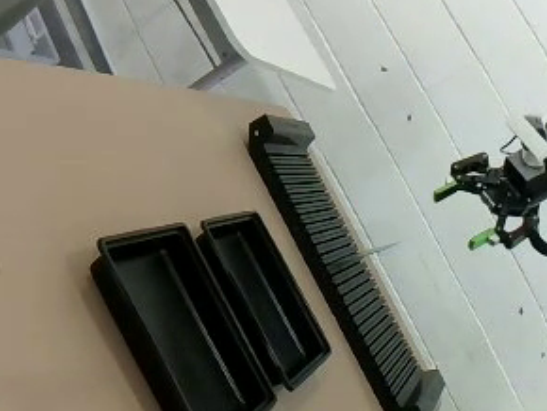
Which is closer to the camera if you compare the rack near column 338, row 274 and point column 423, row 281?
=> rack near column 338, row 274
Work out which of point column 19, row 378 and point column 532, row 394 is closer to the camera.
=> point column 19, row 378
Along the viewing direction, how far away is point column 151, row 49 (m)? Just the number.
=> 2.40
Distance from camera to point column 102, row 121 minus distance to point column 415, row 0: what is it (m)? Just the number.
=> -1.33
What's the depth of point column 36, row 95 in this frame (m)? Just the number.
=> 0.58
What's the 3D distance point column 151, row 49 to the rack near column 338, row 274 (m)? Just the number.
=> 1.68
